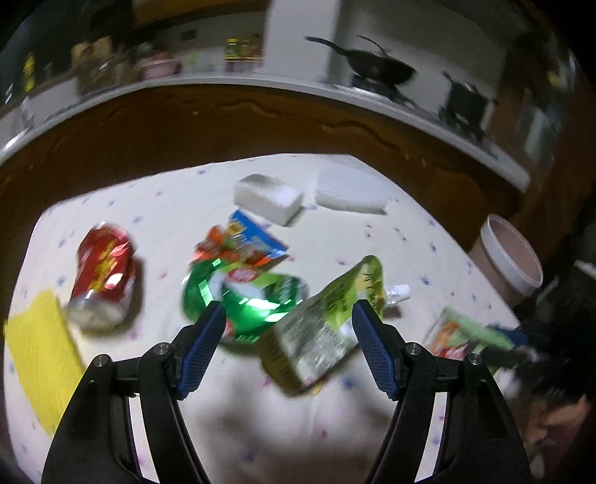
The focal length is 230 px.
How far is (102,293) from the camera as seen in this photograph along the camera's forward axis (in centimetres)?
13.2

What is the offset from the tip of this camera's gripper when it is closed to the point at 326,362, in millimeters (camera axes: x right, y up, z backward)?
(27, -43, -4)

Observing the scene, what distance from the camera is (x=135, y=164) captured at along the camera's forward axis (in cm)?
104.7

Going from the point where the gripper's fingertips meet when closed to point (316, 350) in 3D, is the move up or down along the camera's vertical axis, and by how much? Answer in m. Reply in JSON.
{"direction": "down", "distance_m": 0.033}

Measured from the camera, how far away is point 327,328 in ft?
0.469

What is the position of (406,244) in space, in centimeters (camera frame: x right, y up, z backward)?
(16.5, 0.0, -28.6)

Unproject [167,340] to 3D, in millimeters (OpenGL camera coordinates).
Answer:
(-100, -80, -162)

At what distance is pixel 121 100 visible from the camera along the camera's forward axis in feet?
2.584

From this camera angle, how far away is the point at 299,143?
2.746 ft

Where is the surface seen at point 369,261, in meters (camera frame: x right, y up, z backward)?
(0.064, -0.014, -0.170)

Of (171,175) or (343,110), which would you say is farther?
(343,110)

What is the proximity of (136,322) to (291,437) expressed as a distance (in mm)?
160

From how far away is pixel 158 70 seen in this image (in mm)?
1105

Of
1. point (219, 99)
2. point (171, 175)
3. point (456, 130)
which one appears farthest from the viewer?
point (219, 99)

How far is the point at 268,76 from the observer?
852mm

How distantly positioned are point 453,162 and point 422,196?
18.8 centimetres

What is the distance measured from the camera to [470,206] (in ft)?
2.240

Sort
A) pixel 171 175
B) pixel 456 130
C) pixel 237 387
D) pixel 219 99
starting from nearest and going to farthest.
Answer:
pixel 237 387 < pixel 171 175 < pixel 456 130 < pixel 219 99

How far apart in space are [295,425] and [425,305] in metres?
0.184

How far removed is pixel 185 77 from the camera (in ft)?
2.701

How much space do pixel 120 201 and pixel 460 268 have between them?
0.517 metres

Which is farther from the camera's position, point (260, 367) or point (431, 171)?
point (431, 171)

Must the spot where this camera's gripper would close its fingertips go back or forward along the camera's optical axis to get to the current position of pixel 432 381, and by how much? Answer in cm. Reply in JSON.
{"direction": "back", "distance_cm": 7.5}

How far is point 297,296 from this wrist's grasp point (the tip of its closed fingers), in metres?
0.029

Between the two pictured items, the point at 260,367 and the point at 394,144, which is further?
the point at 394,144

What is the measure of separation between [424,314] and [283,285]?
166 millimetres

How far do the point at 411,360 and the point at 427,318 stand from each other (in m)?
0.178
